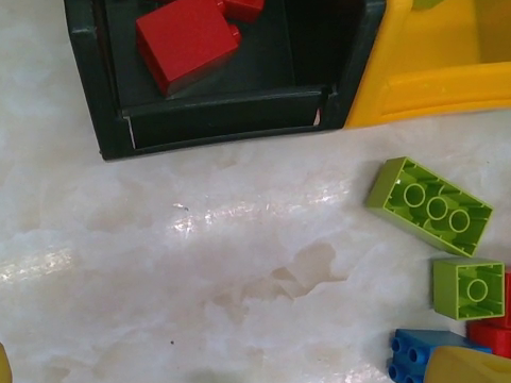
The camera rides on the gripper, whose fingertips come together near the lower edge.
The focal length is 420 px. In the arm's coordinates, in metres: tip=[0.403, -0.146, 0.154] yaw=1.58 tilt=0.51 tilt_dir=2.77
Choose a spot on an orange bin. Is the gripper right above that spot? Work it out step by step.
Orange bin: at (481, 50)
Spot straight below the gripper: (166, 278)
Gap right in the image ≈ 0.190 m
Gap up in the image ≈ 0.136 m
Image right, in the arm's axes = (cos(yaw), sin(yaw)) = (cos(1.58), sin(1.58)) = (-0.009, 1.000)
Image up, in the arm's axes = (-sin(yaw), cos(yaw)) = (-1.000, -0.009)
Move = gap right * image right + gap up * image up = 0.190 * (-0.009, 1.000) + 0.136 * (-1.000, -0.009) = (-0.138, 0.189) m
New position = tip + move = (0.403, -0.146) + (-0.138, 0.189) = (0.265, 0.043) m
Distance to move = sqrt((-0.138)^2 + 0.189^2) = 0.234 m
Lined up (within 0.02 m)? 0.234 >= 0.02, so no
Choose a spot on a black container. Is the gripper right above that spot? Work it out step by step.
Black container: at (286, 68)
Spot straight below the gripper: (166, 278)
Gap right in the image ≈ 0.066 m
Gap up in the image ≈ 0.117 m
Image right, in the arm's axes = (cos(yaw), sin(yaw)) = (cos(1.58), sin(1.58)) = (-0.009, 1.000)
Image up, in the arm's axes = (-sin(yaw), cos(yaw)) = (-1.000, -0.009)
Move = gap right * image right + gap up * image up = 0.066 * (-0.009, 1.000) + 0.117 * (-1.000, -0.009) = (-0.118, 0.065) m
New position = tip + move = (0.403, -0.146) + (-0.118, 0.065) = (0.285, -0.081) m
Distance to move = sqrt((-0.118)^2 + 0.065^2) = 0.135 m
Lined up (within 0.02 m)? 0.135 >= 0.02, so no
